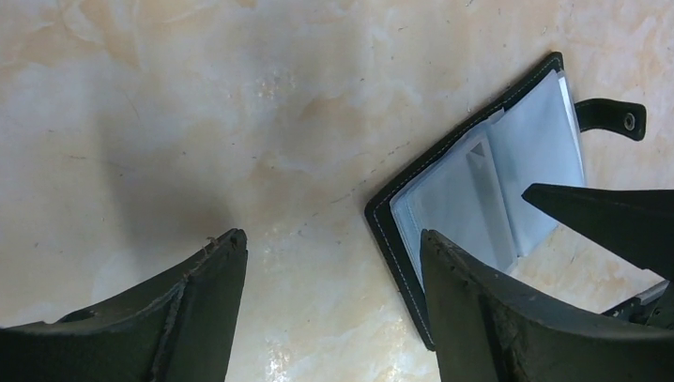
[request] Could you check if the spot at <95, 23> is closer to the camera than 0.3 m?
[reply] Yes.
[request] Pick the nearer of the spot at <364, 223> and the spot at <186, 180>.
[reply] The closer one is the spot at <186, 180>.
[request] Which is closest to the camera between the spot at <502, 40> and the spot at <154, 269>?
[reply] The spot at <154, 269> is closer.
[request] How far is the spot at <382, 312> from me, looking through this camera?
[reply] I'd estimate 0.207 m.
[request] Estimate how far from the lens the spot at <497, 314> is.
[reply] It's roughly 0.082 m from the lens.
